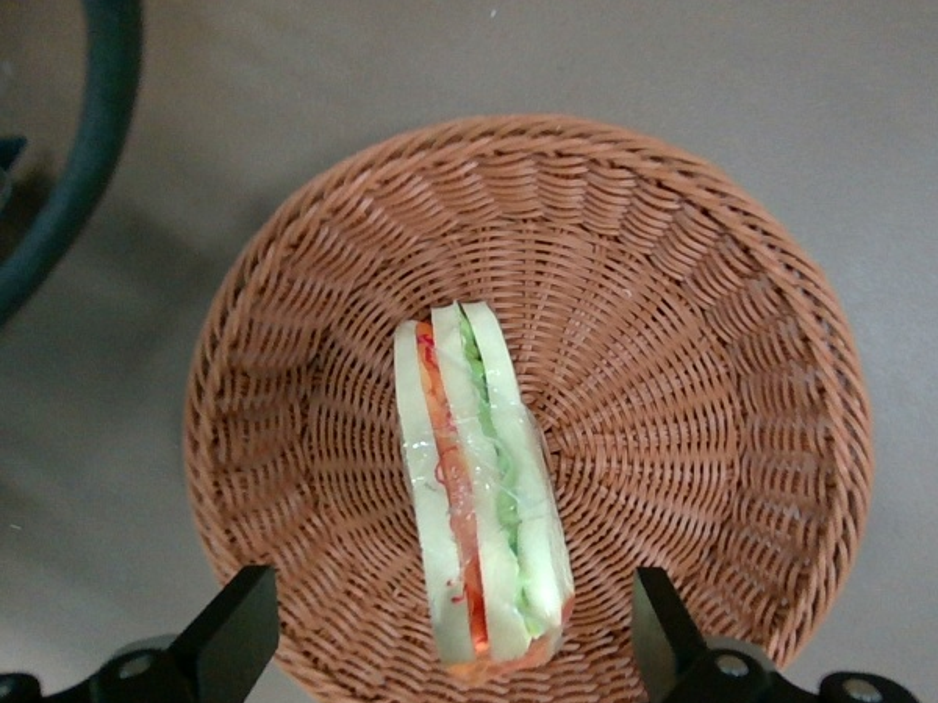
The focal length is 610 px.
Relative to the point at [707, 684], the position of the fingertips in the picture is higher.
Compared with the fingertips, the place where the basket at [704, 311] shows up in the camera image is higher.
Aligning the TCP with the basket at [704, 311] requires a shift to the right.
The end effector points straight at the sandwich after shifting 3 mm to the right and 3 mm up.
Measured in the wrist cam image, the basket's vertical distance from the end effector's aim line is 64 mm up.
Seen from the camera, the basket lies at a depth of 282 mm.
